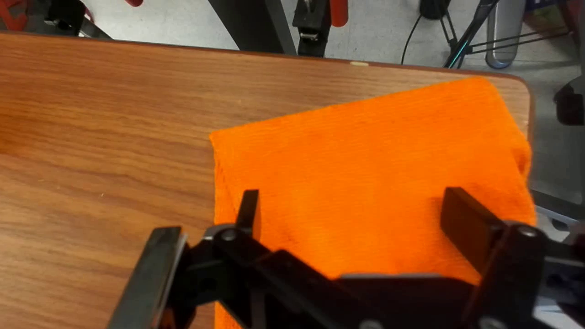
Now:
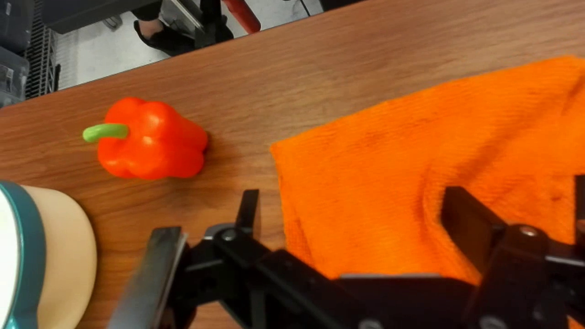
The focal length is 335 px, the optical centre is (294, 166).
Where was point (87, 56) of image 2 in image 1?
out of view
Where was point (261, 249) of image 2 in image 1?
on the gripper
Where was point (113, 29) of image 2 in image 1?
out of view
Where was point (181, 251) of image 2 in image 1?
on the gripper
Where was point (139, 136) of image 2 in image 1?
out of view
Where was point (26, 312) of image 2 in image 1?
out of view
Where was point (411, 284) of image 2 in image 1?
on the gripper
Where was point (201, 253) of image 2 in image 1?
on the gripper
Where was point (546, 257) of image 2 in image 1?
on the gripper
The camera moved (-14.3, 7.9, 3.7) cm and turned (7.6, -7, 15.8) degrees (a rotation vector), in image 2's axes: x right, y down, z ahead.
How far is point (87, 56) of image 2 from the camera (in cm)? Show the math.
Match in image 1: out of view, so can't triangulate
Depth ≈ 151.1 cm
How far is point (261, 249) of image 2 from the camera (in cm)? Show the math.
Match in image 1: it moves with the camera, so can't triangulate
Depth ≈ 10.6 cm
